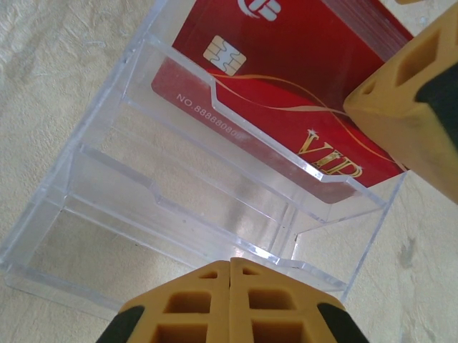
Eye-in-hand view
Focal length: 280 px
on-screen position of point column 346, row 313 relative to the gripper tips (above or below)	Below.
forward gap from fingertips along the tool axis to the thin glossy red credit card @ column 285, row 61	0.6 in.
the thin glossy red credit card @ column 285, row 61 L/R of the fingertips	Right.
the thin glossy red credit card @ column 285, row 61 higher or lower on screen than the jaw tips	Higher.
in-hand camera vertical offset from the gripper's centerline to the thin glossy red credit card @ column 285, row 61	2.6 in up.
